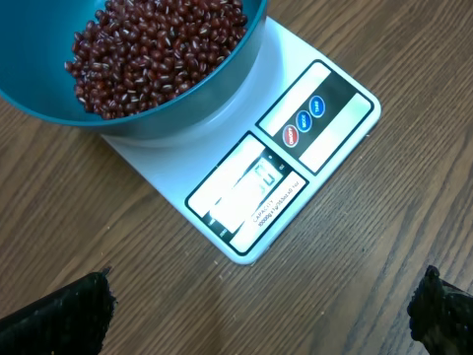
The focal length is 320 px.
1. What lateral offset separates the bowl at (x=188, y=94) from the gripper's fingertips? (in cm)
Approximately 3.5 cm to the left.
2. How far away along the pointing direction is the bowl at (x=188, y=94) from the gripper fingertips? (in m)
0.076 m along the approach axis.
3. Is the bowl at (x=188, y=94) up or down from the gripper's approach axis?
It's up in the gripper's frame.
